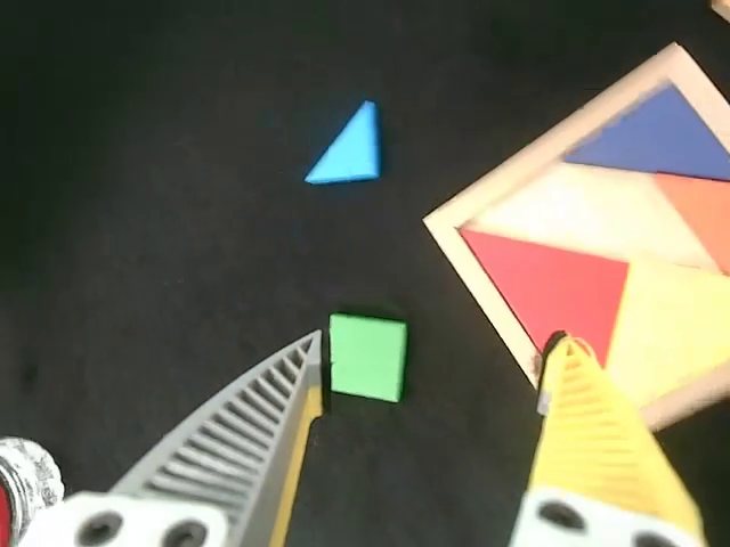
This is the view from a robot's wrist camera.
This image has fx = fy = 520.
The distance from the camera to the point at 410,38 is 0.238 metres.
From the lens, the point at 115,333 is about 0.287 metres away.
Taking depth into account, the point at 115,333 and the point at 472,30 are 0.238 metres apart.
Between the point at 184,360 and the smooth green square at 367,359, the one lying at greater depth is the point at 184,360.
